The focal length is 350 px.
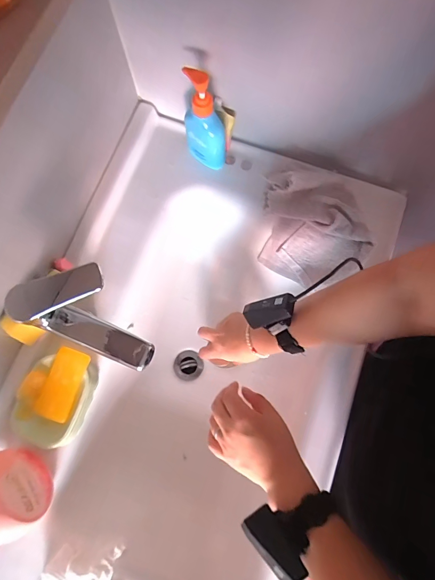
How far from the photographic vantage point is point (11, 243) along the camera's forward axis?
475 mm

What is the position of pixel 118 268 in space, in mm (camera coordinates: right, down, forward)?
(-190, -41, 671)

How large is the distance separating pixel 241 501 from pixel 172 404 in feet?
0.689

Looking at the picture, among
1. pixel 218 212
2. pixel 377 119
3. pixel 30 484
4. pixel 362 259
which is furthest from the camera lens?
pixel 218 212

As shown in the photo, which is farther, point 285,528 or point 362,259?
point 362,259

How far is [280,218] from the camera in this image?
0.606 metres

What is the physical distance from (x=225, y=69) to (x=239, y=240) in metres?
0.283

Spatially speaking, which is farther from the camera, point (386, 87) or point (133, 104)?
point (133, 104)

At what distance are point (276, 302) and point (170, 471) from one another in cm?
37.9

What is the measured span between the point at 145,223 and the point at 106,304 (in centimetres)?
17.1

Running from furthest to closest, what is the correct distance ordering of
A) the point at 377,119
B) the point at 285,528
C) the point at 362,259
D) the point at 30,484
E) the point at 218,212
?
the point at 218,212 > the point at 362,259 > the point at 377,119 > the point at 30,484 > the point at 285,528

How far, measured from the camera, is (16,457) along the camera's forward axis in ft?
1.563

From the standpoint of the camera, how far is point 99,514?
533 mm

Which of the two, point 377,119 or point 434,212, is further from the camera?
point 434,212

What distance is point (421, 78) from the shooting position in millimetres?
438

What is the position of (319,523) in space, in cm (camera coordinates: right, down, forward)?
(10.3, 23.7, 34.3)

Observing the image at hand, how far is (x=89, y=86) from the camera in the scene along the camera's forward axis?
56.5 cm

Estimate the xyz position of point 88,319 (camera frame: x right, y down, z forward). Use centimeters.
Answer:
(-15.4, 3.5, 42.0)

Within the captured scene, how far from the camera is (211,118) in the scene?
0.546 m

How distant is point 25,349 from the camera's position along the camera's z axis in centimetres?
52.6

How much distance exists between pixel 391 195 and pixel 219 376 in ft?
1.513

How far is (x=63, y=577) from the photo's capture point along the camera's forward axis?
453 mm

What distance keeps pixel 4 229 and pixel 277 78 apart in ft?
1.408
